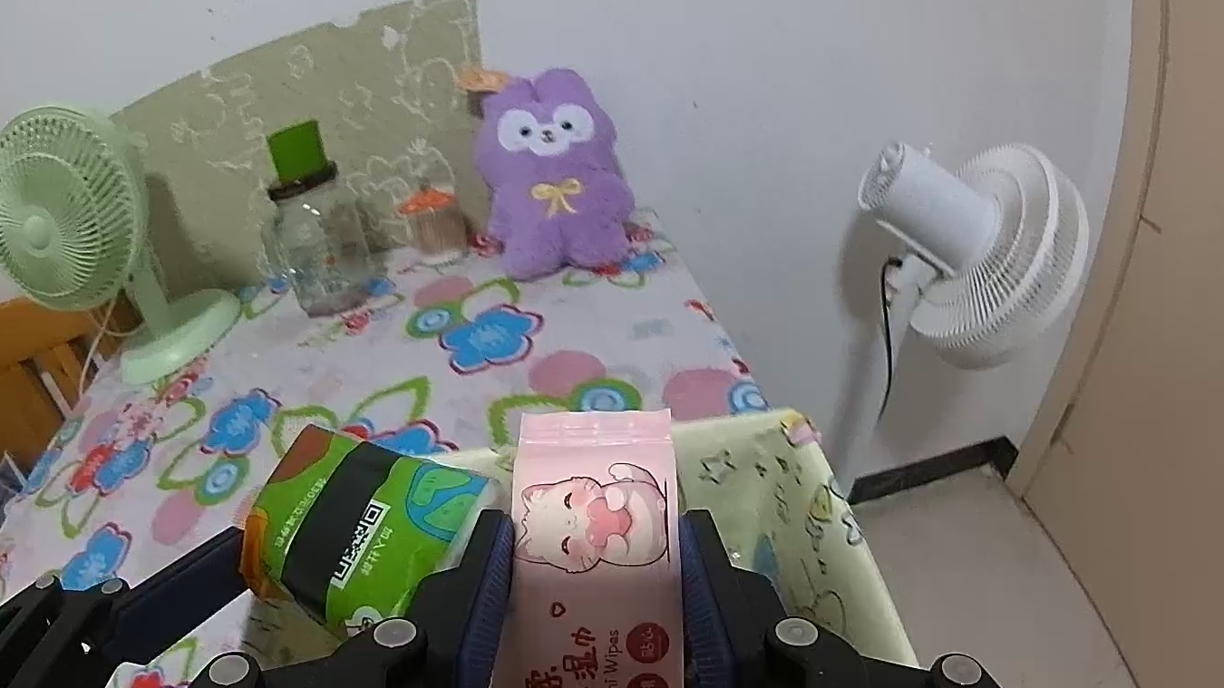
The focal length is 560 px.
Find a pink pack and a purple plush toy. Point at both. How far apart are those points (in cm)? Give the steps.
Pink pack: at (590, 646), depth ≈ 10.9 cm
Purple plush toy: at (545, 140), depth ≈ 48.0 cm
Difference in the image plane ≈ 28.6 cm
Depth difference = 48.0 - 10.9 = 37.1 cm
Distance = sqrt(difference in the image plane^2 + depth difference^2) = sqrt(28.6^2 + 37.1^2) = 46.8 cm
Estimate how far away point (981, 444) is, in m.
1.080
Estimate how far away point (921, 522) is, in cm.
106.8
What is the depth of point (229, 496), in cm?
32.2
